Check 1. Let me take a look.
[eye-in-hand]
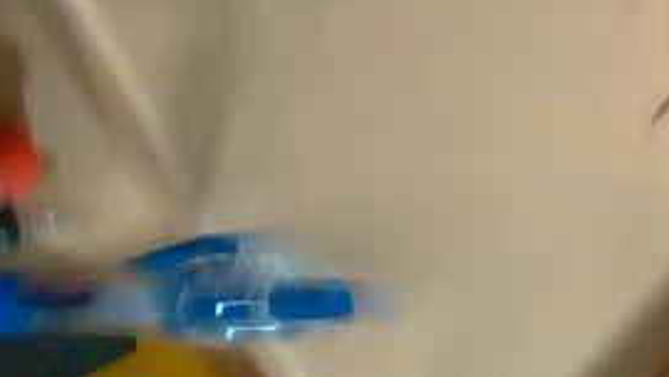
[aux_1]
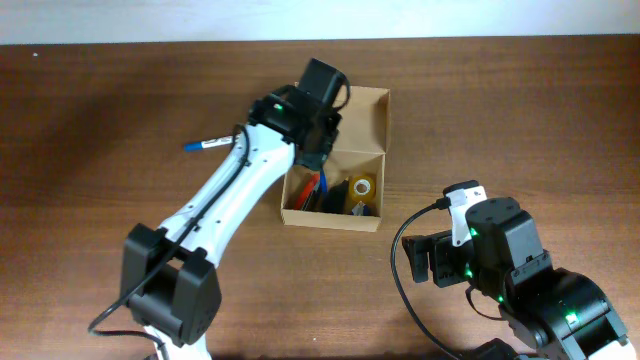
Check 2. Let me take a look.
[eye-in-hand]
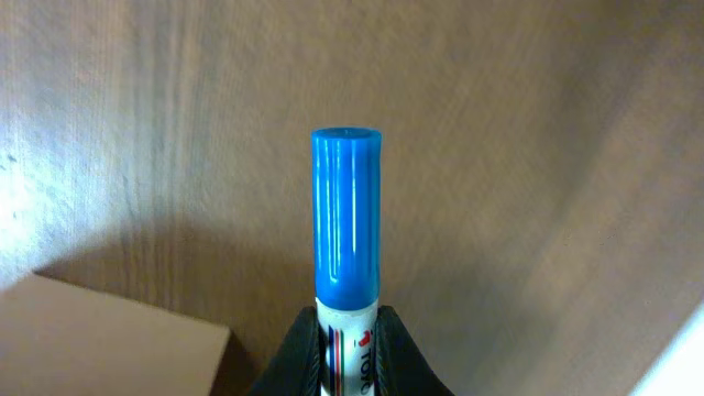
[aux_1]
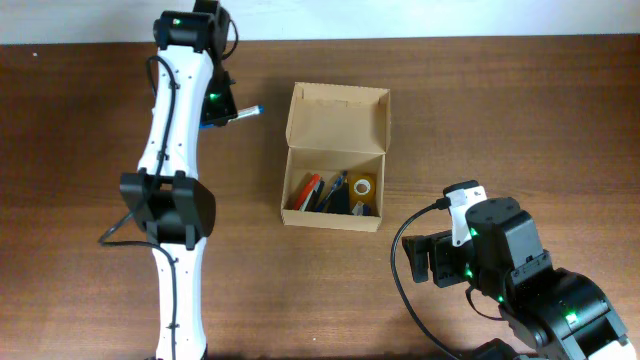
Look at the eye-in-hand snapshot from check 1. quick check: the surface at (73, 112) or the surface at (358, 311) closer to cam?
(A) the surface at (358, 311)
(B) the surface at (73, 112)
A
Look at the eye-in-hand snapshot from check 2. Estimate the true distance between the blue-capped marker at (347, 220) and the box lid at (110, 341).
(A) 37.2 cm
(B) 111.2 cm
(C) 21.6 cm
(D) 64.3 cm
C
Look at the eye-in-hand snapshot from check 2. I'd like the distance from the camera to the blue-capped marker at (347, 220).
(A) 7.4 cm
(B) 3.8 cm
A
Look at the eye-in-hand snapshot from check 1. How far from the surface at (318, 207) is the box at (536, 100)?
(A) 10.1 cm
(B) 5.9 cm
B
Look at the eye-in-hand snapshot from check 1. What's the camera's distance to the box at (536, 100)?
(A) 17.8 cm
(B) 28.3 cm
A
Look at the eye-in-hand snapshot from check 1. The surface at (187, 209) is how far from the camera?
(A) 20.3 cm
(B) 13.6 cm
B
